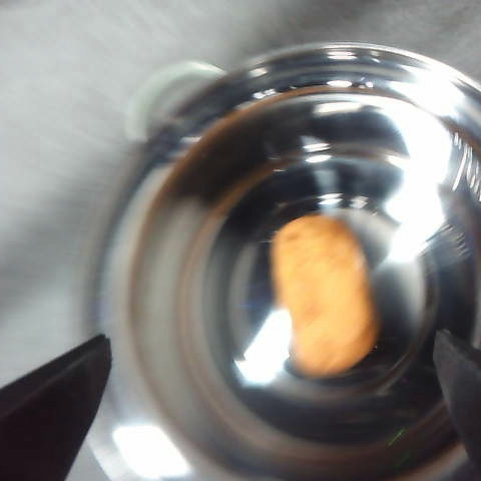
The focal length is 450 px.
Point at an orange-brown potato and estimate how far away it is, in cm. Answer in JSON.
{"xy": [319, 271], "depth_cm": 24.9}
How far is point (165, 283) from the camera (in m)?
0.271
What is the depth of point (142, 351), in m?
0.249
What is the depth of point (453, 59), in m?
0.368
